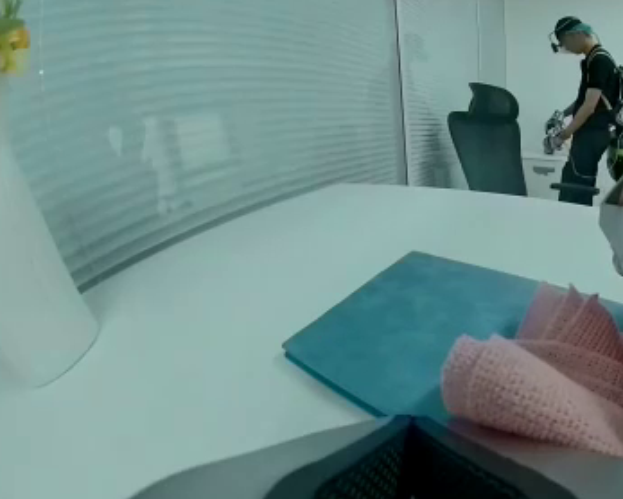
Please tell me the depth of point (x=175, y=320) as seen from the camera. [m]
0.254 m
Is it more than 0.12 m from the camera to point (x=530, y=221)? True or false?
True
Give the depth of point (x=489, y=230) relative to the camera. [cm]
29.5 cm
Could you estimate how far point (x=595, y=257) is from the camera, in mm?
185 mm
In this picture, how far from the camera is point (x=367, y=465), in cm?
6.5 cm
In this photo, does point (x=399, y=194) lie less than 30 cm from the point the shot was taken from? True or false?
False
